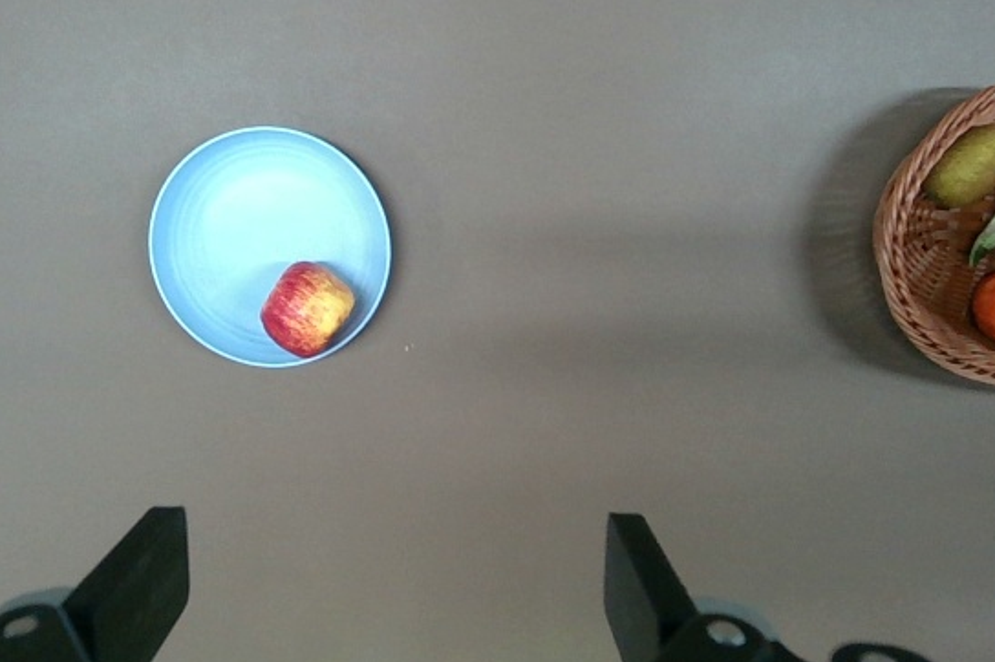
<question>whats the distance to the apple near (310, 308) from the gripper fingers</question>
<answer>Roughly 39 cm.</answer>
